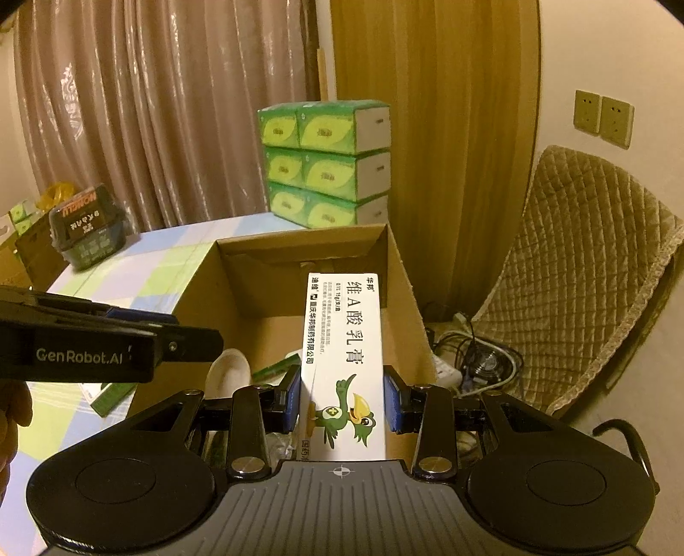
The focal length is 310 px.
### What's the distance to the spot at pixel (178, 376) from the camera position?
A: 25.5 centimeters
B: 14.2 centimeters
A

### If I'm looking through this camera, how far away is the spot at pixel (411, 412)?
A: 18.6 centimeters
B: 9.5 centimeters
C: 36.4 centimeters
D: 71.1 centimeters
B

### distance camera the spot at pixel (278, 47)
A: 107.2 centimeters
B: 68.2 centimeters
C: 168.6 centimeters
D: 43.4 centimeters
A

